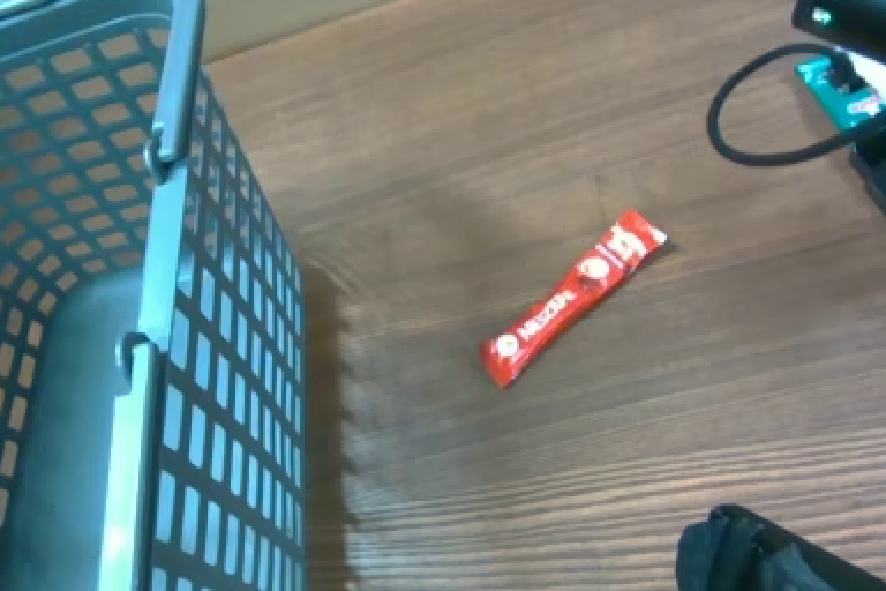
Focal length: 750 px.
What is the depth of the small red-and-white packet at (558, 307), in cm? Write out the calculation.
Actual span ≈ 15.4 cm
Endpoints: (488, 373), (649, 224)
Apparent span = √((649 - 488)² + (373 - 224)²) = 219 px
Depth = focal length · actual span / apparent span = 750 · 15.4 / 219 = 52.7 cm
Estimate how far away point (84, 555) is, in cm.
53.6
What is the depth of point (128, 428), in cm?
26.9
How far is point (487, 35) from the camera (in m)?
0.686
